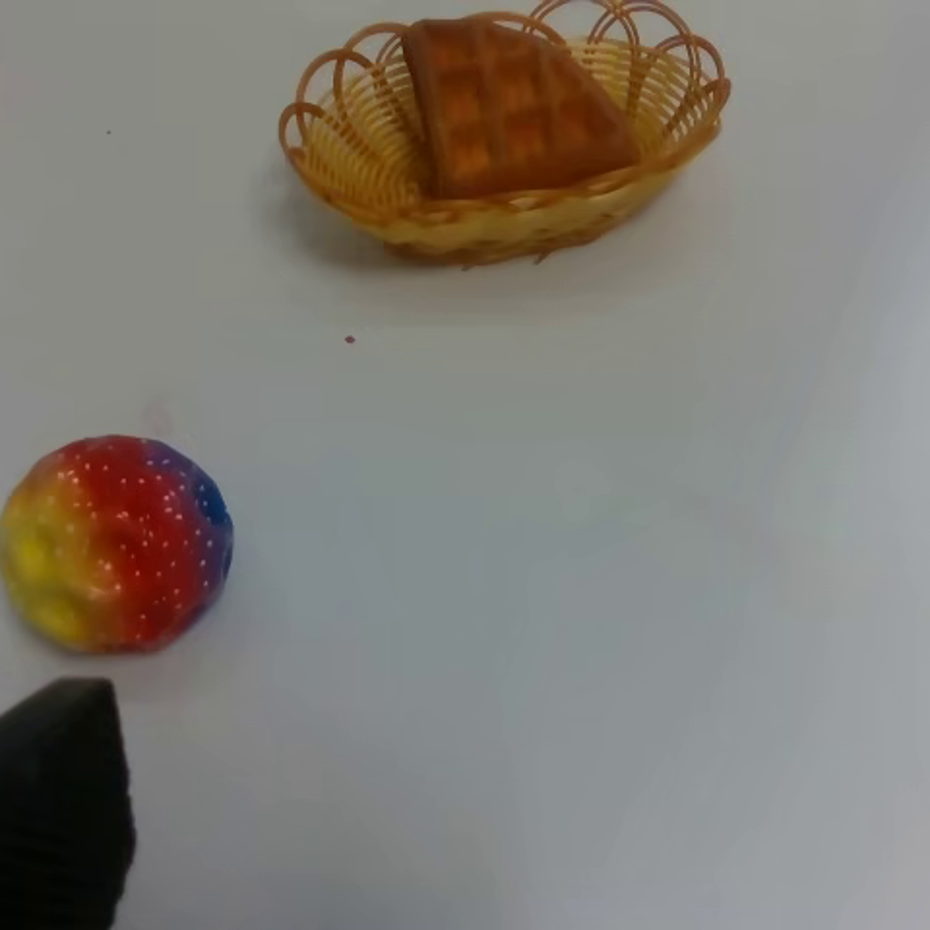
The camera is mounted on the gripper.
Q: What vertical correction in the tool frame aligns the tool tip with the tan wicker basket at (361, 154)?
A: up: 0.2 inches
Q: The waffle, left of the hand or right of it?
A: left
Q: is the gripper right of the tan wicker basket
Answer yes or no.
A: yes
Q: What's the approach-axis offset to the waffle from the fingertips?
A: ~14.3 inches
Q: How much up-down offset separates the waffle from the TCP's approach line in the tool frame?
A: up: 0.9 inches
Q: How far is the tan wicker basket beyond where the jaws currently end, along the gripper axis?
A: ~15.4 inches
